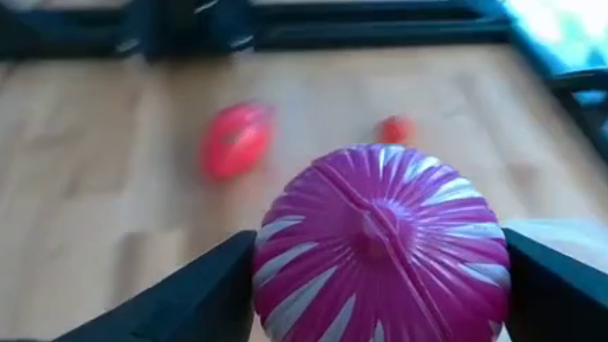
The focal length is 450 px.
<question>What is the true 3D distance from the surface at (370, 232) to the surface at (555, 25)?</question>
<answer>around 60.2 cm</answer>
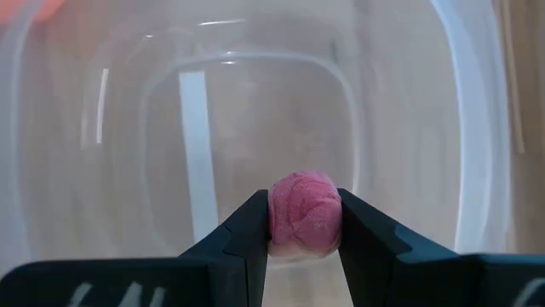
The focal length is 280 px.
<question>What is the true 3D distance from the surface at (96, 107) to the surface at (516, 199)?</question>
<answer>around 21.1 cm</answer>
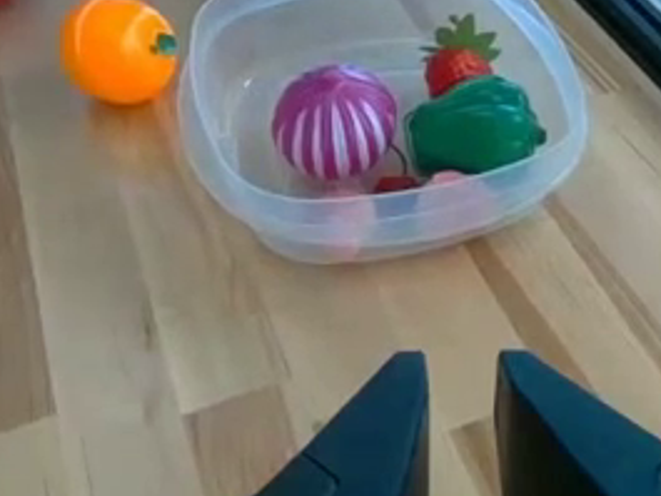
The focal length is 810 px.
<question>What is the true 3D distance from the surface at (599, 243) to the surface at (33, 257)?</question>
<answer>around 24.8 cm</answer>
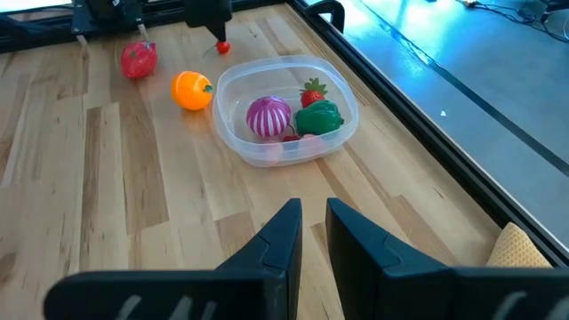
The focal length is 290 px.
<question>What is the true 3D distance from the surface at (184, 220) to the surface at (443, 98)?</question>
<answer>around 195.0 cm</answer>
